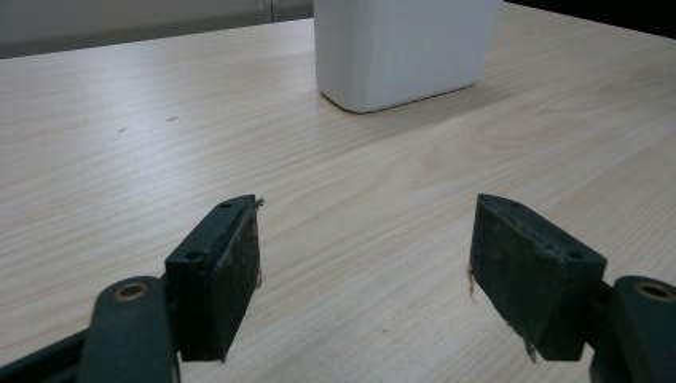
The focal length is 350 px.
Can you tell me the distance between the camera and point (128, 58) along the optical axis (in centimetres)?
33.9

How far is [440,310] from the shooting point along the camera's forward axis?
0.139 m

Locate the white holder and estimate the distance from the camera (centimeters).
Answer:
(402,50), 24.0 centimeters

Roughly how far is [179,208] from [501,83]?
0.980 ft

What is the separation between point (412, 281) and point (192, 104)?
0.708ft

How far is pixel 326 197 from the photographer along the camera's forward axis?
18.9cm

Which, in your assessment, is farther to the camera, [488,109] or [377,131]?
[488,109]

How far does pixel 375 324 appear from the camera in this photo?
0.436ft

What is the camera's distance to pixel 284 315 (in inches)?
5.28

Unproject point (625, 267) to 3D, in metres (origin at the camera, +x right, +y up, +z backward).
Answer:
(0.135, -0.035, -0.160)

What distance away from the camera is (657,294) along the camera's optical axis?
2.45 inches

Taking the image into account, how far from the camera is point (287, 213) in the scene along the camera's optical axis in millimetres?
178

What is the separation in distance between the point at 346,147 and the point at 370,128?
1.27 inches

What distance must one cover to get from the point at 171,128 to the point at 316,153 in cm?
10.4

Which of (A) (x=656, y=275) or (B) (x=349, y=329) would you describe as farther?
(A) (x=656, y=275)

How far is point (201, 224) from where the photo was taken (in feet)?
0.263

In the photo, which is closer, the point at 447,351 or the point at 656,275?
the point at 447,351

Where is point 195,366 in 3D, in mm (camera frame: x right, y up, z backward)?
(-42, -51, -101)
